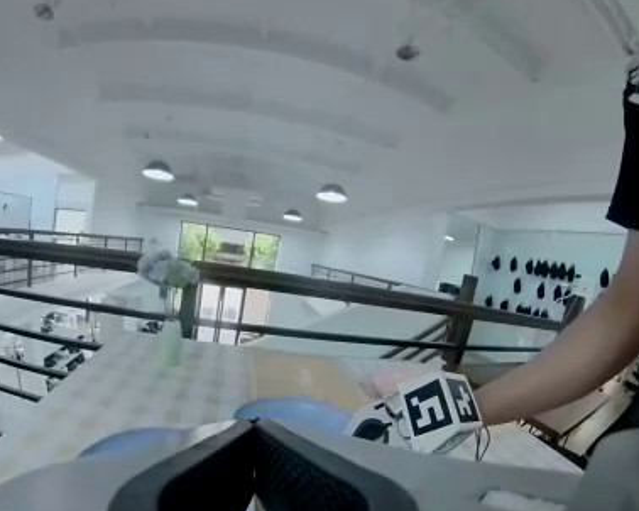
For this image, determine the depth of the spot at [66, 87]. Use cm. 219 cm.
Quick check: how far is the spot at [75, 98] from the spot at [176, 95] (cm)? 158 cm.
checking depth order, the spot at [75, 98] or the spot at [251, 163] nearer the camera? The spot at [75, 98].
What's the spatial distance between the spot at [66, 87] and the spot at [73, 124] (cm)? 74 cm.
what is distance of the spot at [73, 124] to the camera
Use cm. 273 cm.
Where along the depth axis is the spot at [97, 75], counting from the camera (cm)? 254 cm.
